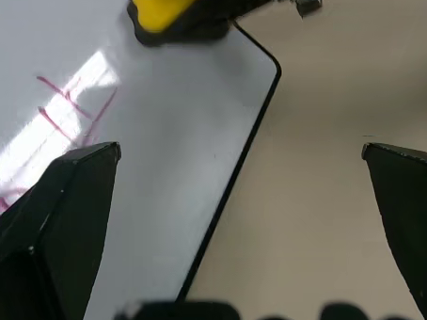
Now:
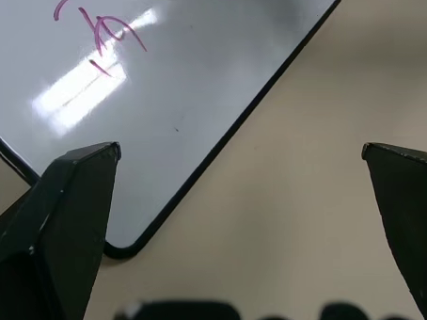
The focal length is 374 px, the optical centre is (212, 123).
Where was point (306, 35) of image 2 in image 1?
[252, 127]
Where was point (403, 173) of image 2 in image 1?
on the gripper
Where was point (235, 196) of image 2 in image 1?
out of view
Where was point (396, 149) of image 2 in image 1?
on the gripper
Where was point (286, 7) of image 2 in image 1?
[225, 101]
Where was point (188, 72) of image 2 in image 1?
[123, 224]
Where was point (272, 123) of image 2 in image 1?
[232, 253]
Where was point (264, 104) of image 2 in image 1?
[220, 227]
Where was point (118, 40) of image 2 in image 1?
hidden
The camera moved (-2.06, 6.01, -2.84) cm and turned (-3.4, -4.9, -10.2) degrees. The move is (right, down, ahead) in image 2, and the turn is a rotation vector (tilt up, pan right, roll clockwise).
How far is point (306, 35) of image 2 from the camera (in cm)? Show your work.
In image 1: (252, 127)
Lens distortion: small
Without the rotation = (252, 127) rotated by (3.4, 4.9, 10.2) degrees = (285, 115)
Shift in y = 115 - 35 = 80 px
Pixels from centre = 115 - 123 = -8 px
Depth = (focal length * move down - pixels from centre * move ahead) / shift = (374 * 6.01 - (-8) * (-2.84)) / 80 = (2247.74 - 22.72) / 80 = 2225.02 / 80 = 27.8 cm
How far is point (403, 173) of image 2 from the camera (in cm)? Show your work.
In image 1: it moves with the camera, so can't triangulate
Depth ≈ 8.4 cm
